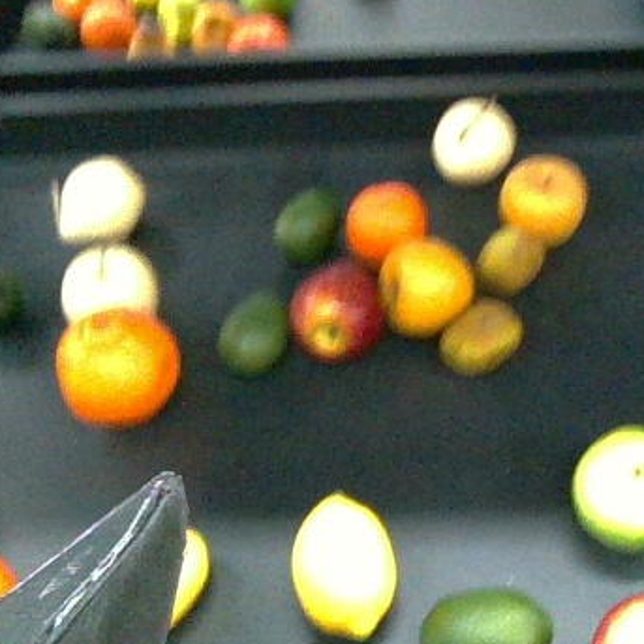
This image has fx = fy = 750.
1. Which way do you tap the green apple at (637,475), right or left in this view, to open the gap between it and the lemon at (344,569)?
Right
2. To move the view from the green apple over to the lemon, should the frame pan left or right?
Left
